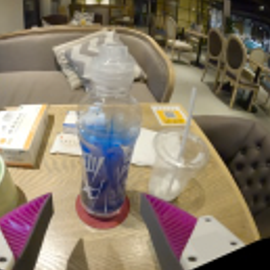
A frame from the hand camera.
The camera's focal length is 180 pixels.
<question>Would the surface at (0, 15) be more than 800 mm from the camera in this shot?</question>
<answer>yep</answer>
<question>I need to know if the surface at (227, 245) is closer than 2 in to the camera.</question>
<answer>nope</answer>
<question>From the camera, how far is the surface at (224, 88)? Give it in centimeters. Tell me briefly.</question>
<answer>The depth of the surface at (224, 88) is 295.5 cm.</answer>
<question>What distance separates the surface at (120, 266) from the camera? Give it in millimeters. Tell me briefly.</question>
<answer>Relative to the camera, the surface at (120, 266) sits at a depth of 210 mm.</answer>
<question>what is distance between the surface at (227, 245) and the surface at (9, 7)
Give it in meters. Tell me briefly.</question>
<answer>The surface at (227, 245) and the surface at (9, 7) sit about 3.332 m from each other.</answer>
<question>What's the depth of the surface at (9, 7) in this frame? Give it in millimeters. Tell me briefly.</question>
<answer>The surface at (9, 7) has a depth from the camera of 1815 mm.</answer>
